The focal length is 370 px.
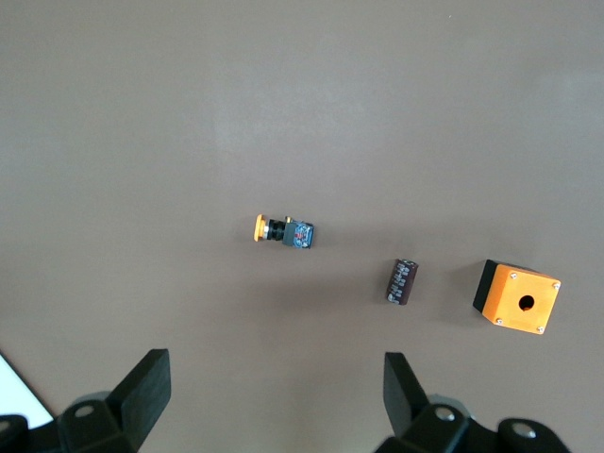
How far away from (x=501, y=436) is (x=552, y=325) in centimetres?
56.9

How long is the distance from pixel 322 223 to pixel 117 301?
0.333 m

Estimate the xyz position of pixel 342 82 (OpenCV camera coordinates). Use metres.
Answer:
(0.052, -0.199, 0.498)

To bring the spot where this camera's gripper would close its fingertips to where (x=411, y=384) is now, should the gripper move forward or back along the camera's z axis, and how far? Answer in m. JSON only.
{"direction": "back", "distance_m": 0.043}

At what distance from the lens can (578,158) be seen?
51.2 cm

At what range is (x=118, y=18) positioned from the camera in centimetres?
48.7

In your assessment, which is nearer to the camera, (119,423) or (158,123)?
(119,423)

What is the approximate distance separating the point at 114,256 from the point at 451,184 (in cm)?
50.4

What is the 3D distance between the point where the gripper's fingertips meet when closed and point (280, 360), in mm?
429

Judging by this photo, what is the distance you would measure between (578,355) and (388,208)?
1.249 feet

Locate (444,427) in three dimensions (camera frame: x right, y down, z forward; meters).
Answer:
(0.038, 0.054, 0.098)

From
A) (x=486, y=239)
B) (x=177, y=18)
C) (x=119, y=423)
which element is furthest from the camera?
(x=486, y=239)

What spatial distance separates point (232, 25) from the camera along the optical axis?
487 mm

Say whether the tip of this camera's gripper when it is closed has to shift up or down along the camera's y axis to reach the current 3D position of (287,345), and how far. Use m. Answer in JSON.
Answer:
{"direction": "down", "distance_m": 0.122}

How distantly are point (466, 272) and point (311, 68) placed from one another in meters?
0.368

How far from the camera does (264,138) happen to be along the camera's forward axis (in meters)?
0.511

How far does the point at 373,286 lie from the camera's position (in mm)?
545

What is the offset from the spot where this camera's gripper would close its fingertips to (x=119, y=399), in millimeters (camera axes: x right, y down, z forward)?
(-47, -6, -50)

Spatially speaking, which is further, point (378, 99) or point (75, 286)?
point (75, 286)

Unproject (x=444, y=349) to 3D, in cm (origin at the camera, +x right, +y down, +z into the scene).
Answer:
(21.5, 18.8, 56.0)

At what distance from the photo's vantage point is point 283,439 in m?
0.588

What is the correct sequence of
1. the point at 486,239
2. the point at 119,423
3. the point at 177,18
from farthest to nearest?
the point at 486,239 > the point at 177,18 > the point at 119,423

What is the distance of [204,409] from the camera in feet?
1.905

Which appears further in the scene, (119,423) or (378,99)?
(378,99)

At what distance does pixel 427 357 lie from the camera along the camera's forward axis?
0.563m

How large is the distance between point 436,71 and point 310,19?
0.602ft

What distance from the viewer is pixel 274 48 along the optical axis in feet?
1.613
